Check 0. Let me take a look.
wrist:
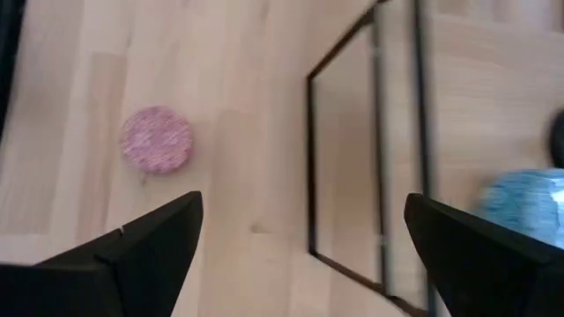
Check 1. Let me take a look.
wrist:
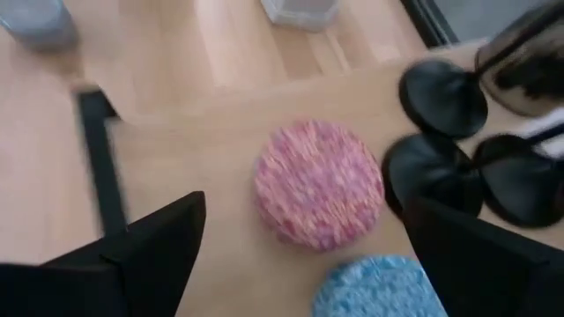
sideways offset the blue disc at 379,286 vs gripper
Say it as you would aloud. Three centimetres right
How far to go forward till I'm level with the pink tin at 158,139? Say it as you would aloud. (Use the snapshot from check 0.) Fifteen centimetres
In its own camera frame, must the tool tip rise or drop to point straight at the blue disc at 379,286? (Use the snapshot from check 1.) Down
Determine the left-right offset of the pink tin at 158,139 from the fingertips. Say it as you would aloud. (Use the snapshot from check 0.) Twelve centimetres left
